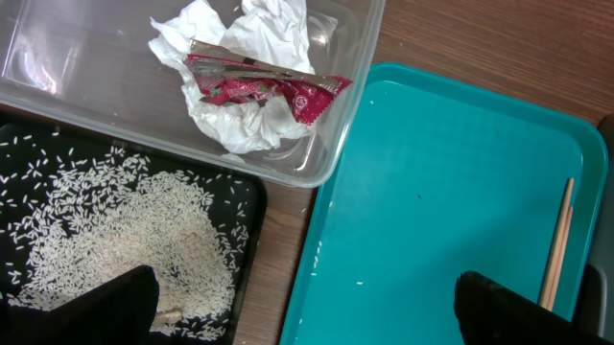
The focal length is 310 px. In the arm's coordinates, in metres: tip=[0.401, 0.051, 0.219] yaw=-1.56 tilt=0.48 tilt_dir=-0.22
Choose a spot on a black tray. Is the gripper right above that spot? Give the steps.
Black tray: pixel (90, 143)
Spot straight below the gripper: (280, 209)
Offset right in the image ≈ -0.181 m
Offset up in the image ≈ 0.064 m
Image right, in the arm's axes = (cos(yaw), sin(yaw)) = (cos(-1.56), sin(-1.56)) = (0.011, -1.000)
Image up, in the arm's axes = (-sin(yaw), cos(yaw)) = (1.000, 0.011)
Move = offset right * image right + offset up * image up = -0.181 * (0.011, -1.000) + 0.064 * (1.000, 0.011) = (0.062, 0.182) m
Goal = tip + move = (0.401, 0.051) + (0.062, 0.182) = (0.463, 0.233) m
Distance to move = sqrt(0.062^2 + 0.182^2) = 0.192 m
Lined up (within 0.02 m)? 0.192 >= 0.02, so no
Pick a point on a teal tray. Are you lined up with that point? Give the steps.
Teal tray: pixel (439, 195)
Spot straight below the gripper: (280, 209)
Offset right in the image ≈ 0.170 m
Offset up in the image ≈ 0.014 m
Image right, in the arm's axes = (cos(yaw), sin(yaw)) = (cos(-1.56), sin(-1.56)) = (0.011, -1.000)
Image up, in the arm's axes = (-sin(yaw), cos(yaw)) = (1.000, 0.011)
Move = offset right * image right + offset up * image up = 0.170 * (0.011, -1.000) + 0.014 * (1.000, 0.011) = (0.016, -0.170) m
Goal = tip + move = (0.401, 0.051) + (0.016, -0.170) = (0.417, -0.119) m
Distance to move = sqrt(0.016^2 + (-0.170)^2) = 0.171 m
Lined up (within 0.02 m)? 0.171 >= 0.02, so no
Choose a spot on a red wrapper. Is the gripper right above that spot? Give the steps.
Red wrapper: pixel (235, 81)
Spot straight below the gripper: (280, 209)
Offset right in the image ≈ -0.040 m
Offset up in the image ≈ 0.111 m
Image right, in the arm's axes = (cos(yaw), sin(yaw)) = (cos(-1.56), sin(-1.56)) = (0.011, -1.000)
Image up, in the arm's axes = (-sin(yaw), cos(yaw)) = (1.000, 0.011)
Move = offset right * image right + offset up * image up = -0.040 * (0.011, -1.000) + 0.111 * (1.000, 0.011) = (0.111, 0.041) m
Goal = tip + move = (0.401, 0.051) + (0.111, 0.041) = (0.512, 0.092) m
Distance to move = sqrt(0.111^2 + 0.041^2) = 0.118 m
Lined up (within 0.02 m)? 0.118 >= 0.02, so no
